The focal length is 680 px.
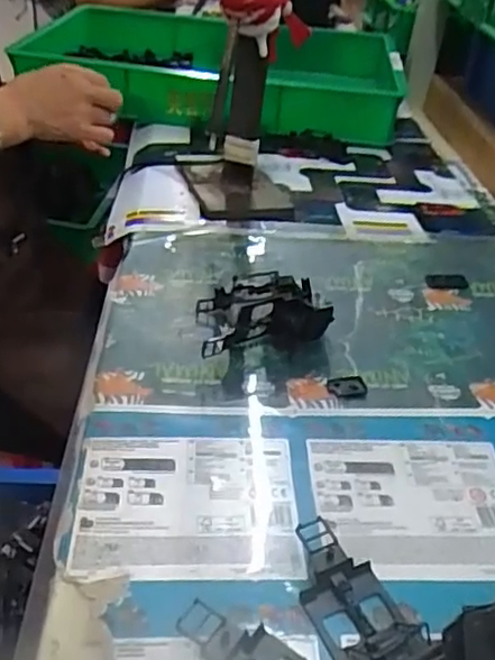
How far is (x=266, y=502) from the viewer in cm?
43.3

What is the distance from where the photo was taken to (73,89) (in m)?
0.73

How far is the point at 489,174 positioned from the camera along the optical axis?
0.89 m

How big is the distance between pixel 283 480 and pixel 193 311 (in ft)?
0.64

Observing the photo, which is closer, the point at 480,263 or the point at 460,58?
the point at 480,263

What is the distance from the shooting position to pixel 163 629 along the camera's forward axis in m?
0.35

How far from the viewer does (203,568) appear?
0.39 meters

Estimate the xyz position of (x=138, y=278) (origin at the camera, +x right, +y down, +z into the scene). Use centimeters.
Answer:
(-10.1, -4.8, 63.7)

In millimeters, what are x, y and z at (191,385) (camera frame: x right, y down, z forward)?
(-42, 41, 512)

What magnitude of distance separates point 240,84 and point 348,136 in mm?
220

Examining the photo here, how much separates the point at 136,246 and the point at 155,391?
231mm

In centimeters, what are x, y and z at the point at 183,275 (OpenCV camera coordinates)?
(-6.1, -5.2, 65.1)

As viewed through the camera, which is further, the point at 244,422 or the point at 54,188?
the point at 54,188

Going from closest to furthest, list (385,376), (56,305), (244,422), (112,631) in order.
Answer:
(112,631) < (244,422) < (385,376) < (56,305)

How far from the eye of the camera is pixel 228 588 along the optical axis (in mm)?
377

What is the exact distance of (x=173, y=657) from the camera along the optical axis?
344 mm

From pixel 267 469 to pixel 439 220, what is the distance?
466 mm

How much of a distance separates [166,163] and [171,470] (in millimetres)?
510

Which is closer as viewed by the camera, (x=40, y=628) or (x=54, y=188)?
(x=40, y=628)

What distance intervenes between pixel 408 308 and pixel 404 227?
18.0 centimetres

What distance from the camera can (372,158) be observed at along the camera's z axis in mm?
949

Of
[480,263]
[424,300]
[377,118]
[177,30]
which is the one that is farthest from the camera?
[177,30]

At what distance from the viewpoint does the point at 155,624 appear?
356 mm
